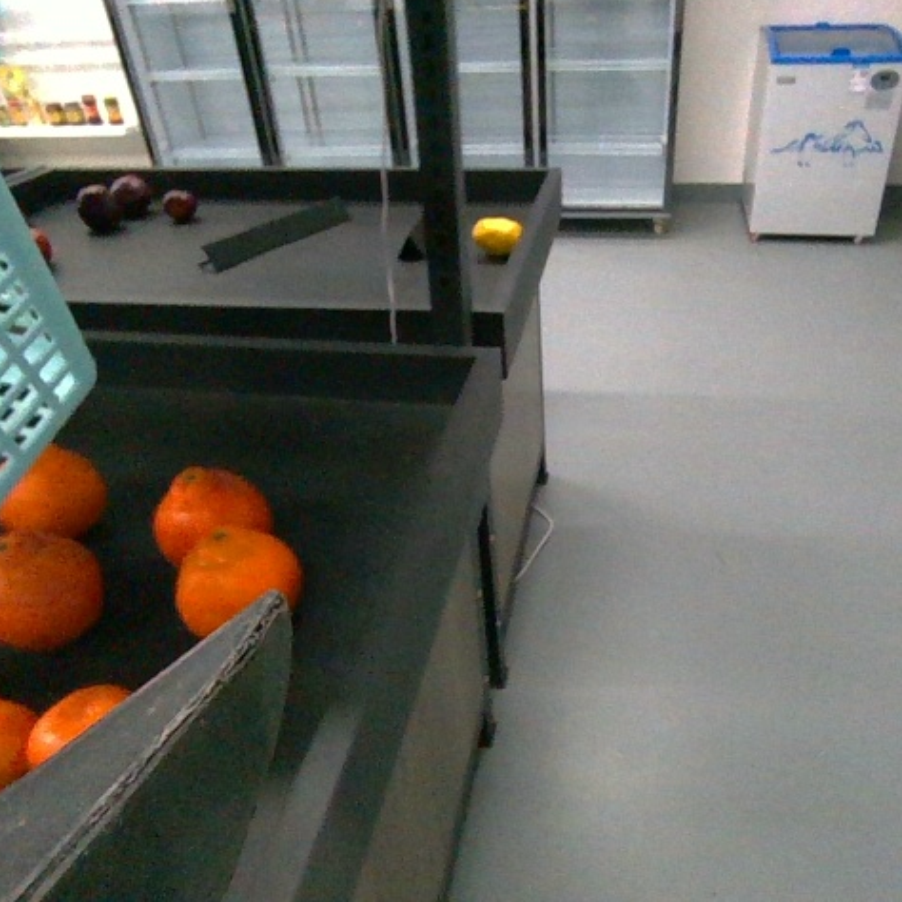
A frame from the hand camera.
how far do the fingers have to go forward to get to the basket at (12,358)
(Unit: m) around 0.258 m
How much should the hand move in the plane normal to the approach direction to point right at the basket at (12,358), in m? left 0.262 m / down 0.071 m
